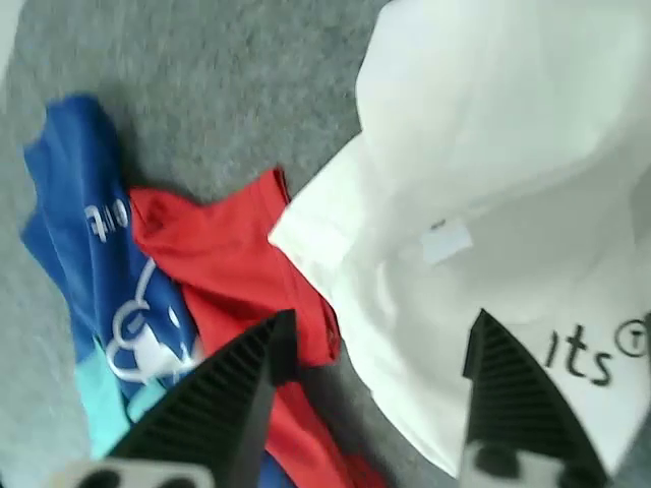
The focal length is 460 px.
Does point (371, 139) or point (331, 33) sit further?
point (331, 33)

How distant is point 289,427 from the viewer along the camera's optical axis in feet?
0.683

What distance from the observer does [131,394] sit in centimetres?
26.2

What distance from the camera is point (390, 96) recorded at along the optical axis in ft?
0.584

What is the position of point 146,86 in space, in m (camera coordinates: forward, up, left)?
(0.297, 0.102, 0.114)

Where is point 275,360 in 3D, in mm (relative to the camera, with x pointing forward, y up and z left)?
(118, -30, 12)

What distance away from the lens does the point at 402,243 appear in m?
0.166

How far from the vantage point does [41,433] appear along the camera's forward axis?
1.317 ft

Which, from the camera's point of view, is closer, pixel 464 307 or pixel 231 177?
pixel 464 307

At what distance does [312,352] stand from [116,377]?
0.405 ft

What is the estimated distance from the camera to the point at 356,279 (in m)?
0.165

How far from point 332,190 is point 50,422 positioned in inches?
13.74

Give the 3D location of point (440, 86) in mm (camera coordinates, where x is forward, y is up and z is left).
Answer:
(164, 56, -42)

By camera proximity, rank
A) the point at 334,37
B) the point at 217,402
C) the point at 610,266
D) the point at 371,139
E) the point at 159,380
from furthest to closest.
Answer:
the point at 159,380, the point at 334,37, the point at 371,139, the point at 610,266, the point at 217,402

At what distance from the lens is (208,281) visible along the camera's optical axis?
249mm

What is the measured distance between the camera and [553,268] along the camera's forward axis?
0.161 metres

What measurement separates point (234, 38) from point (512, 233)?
0.185 meters

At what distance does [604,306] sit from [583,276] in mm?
12

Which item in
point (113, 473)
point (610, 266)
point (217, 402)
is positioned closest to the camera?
point (113, 473)

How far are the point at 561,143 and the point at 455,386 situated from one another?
0.290ft

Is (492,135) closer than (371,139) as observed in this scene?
Yes

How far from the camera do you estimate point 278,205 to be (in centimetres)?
23.6

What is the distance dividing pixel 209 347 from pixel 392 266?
12.2 cm
